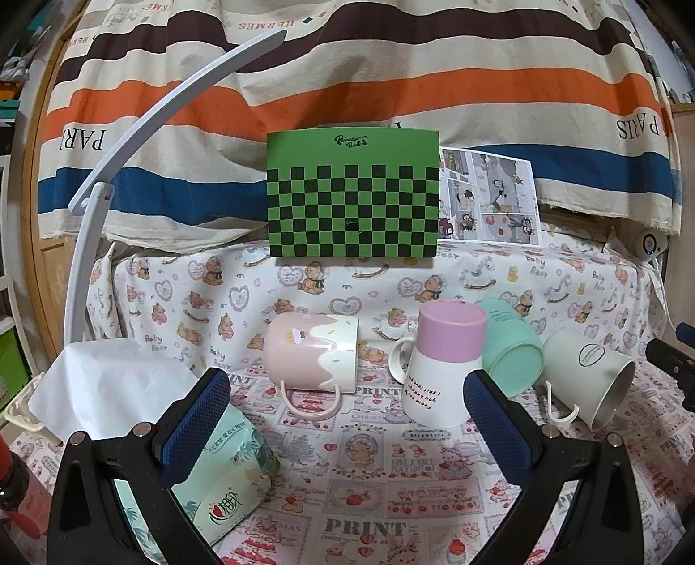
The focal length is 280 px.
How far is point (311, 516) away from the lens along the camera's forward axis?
136 mm

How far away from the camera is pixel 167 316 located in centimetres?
33.8

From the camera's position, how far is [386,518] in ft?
0.44

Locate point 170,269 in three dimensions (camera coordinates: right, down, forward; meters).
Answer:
(-0.239, -0.020, 0.318)

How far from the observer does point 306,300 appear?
0.31 meters

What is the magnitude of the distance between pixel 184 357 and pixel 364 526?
1.124 ft

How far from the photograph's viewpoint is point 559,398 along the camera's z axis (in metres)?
0.22

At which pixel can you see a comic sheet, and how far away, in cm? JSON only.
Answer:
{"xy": [489, 199], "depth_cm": 37.9}

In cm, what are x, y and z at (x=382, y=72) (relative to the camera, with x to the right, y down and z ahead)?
(5.0, -29.2, 30.0)

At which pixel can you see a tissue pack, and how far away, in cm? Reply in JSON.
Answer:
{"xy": [221, 475], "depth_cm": 12.3}

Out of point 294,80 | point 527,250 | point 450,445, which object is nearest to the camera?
point 450,445

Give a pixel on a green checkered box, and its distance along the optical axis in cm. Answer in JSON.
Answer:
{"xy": [353, 195], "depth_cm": 26.0}

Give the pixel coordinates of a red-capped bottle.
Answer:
(6,475)

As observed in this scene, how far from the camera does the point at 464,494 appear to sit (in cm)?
14.6

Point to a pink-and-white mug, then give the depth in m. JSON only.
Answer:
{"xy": [311, 358], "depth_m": 0.250}

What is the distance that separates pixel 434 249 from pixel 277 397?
22.8 centimetres

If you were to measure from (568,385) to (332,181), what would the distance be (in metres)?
0.32

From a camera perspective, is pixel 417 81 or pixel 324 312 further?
pixel 417 81

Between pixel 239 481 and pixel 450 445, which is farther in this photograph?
pixel 450 445

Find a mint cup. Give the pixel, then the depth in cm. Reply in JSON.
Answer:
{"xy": [512, 349], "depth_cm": 22.9}

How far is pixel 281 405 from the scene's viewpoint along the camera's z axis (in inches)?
10.20

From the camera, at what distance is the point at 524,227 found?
0.38 metres

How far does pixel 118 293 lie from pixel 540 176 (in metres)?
0.73
